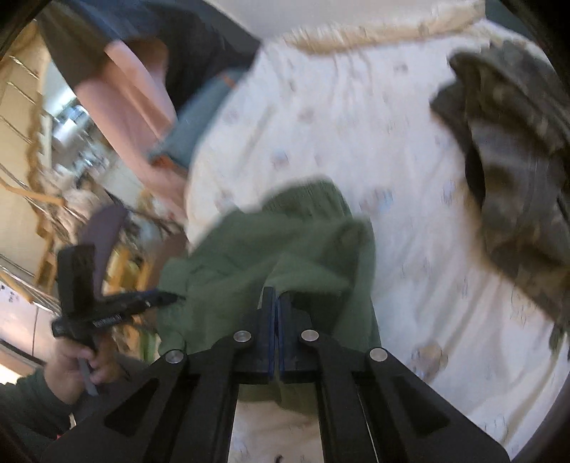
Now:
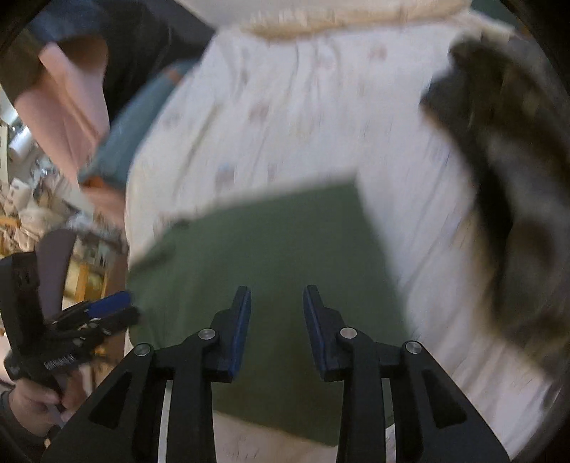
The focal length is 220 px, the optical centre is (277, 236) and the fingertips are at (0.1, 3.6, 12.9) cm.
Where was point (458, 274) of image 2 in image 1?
[455, 222]
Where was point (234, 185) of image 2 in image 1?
[289, 171]
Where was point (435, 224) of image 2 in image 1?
[436, 189]
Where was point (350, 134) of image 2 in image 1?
[378, 131]
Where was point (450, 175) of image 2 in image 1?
[449, 157]
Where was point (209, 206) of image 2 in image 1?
[267, 187]
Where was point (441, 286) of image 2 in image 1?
[442, 230]
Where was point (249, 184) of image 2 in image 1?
[301, 170]
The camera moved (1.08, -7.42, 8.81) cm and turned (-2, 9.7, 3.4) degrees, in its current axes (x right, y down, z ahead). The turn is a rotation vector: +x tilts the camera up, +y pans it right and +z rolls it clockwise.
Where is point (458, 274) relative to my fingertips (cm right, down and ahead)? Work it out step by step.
In image 1: (455, 222)
Lens distortion: too large to triangulate
Estimated depth: about 15.6 cm
Right of the camera: about 17.4 cm
Down from the camera: about 3.6 cm
From the fingertips = (right, down, depth) - fingertips = (17.4, 3.6, 15.6) - (0.1, 3.6, 12.9) = (17.3, 0.0, 2.7) cm
If I closed now, would that point be between the fingertips? no
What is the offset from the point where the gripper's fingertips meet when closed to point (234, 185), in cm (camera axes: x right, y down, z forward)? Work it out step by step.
In image 1: (289, 171)
Lens distortion: too large to triangulate
Estimated depth: about 34.9 cm
Right of the camera: about -7.0 cm
Down from the camera: about -8.4 cm
From the fingertips = (right, down, depth) - fingertips = (-7.0, -8.4, 34.9) - (0.1, 3.6, 12.9) = (-7.1, -12.0, 22.0) cm
If I closed now, would that point be between the fingertips? no
